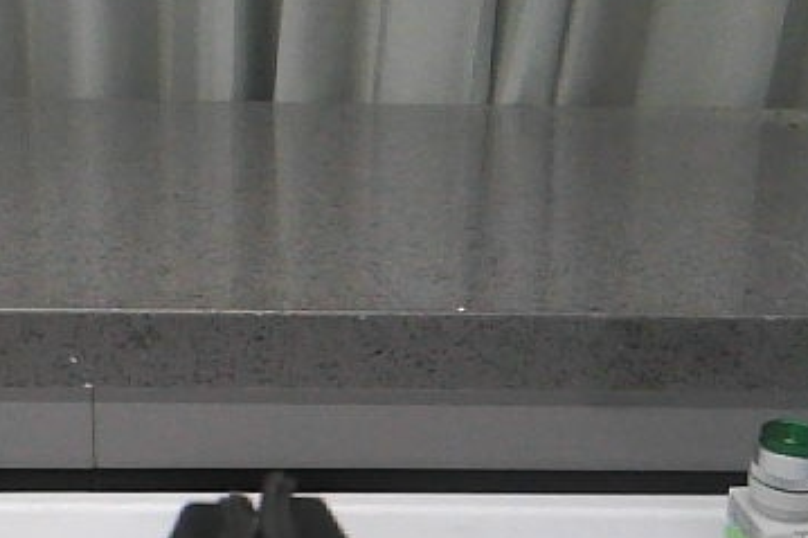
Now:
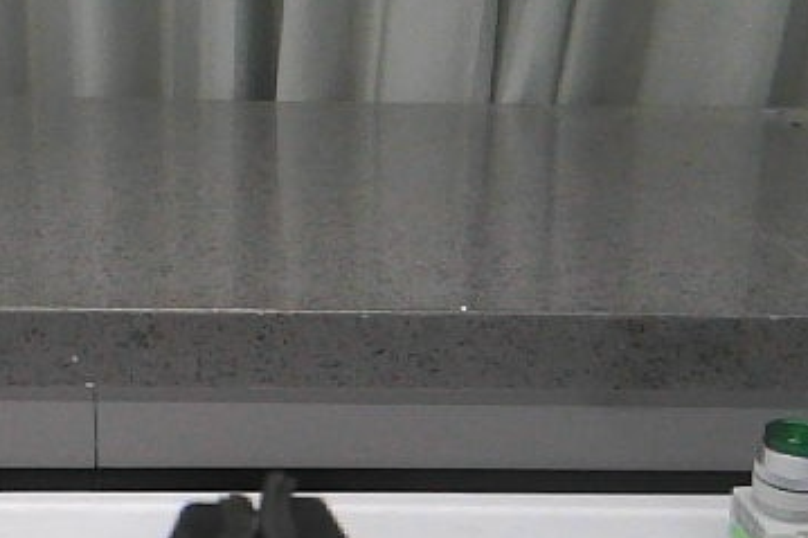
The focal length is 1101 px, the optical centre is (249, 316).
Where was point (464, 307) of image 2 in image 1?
[461, 308]
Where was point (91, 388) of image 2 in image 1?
[89, 388]
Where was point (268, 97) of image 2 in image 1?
[266, 99]
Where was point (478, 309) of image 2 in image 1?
[475, 310]
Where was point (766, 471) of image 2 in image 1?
[762, 471]
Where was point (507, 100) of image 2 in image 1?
[505, 101]
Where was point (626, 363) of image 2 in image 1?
[623, 364]
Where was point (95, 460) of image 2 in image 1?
[94, 460]
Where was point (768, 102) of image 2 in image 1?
[766, 103]
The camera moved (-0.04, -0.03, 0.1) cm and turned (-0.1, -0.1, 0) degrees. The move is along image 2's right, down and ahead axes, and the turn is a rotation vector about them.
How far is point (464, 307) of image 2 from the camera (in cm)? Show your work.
In image 1: (461, 308)
Lens distortion: small
Without the rotation = (461, 308) rotated by (0.1, 0.1, 0) degrees = (463, 306)
Shift in x = 463 - 464 = -1 px, too small to triangulate
Depth by eye ≈ 51.5 cm
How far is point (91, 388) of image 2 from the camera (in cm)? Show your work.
In image 1: (89, 388)
Lens distortion: small
Without the rotation = (89, 388) rotated by (0.1, 0.1, 0) degrees = (91, 386)
Shift in y = 386 - 388 = -2 px, too small to triangulate
Depth by eye ≈ 52.8 cm
